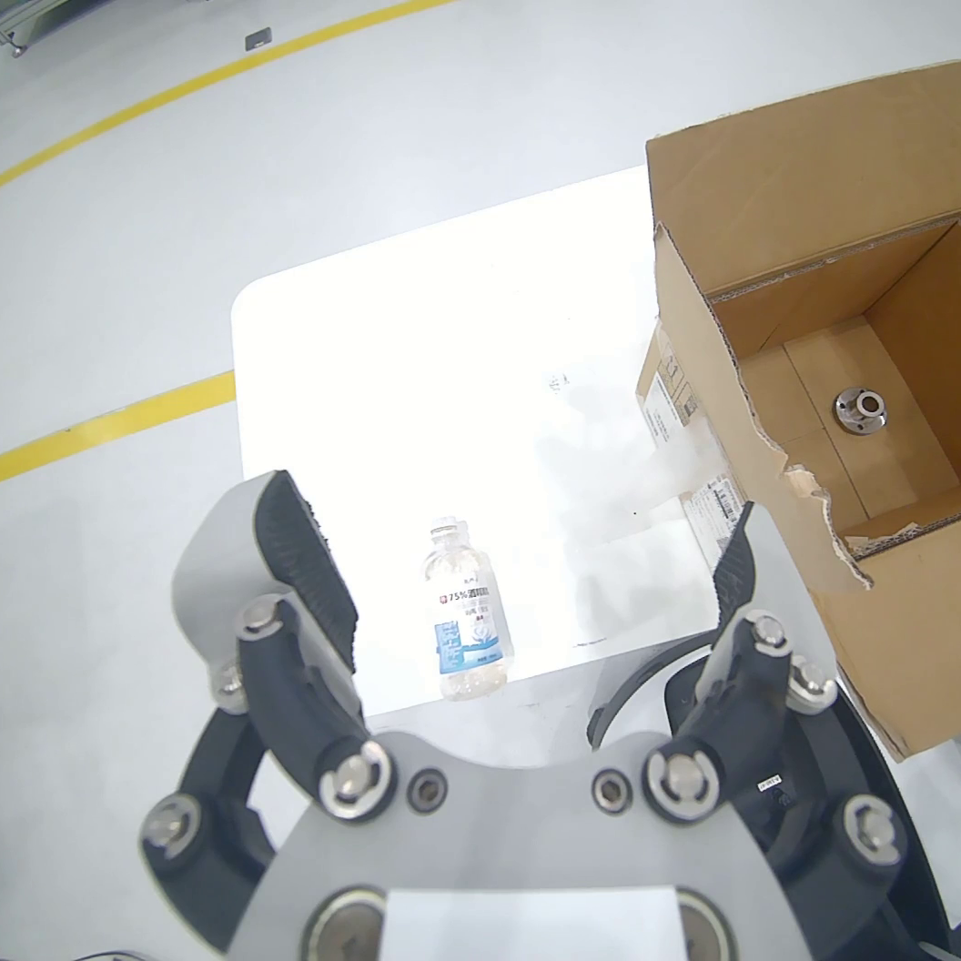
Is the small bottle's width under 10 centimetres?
Yes.
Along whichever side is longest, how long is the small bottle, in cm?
Approx. 17.8 centimetres.
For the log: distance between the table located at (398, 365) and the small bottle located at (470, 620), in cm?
Approx. 29.5 centimetres.
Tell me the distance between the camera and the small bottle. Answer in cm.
Approx. 42.3 centimetres.
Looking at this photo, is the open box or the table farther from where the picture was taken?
The table.
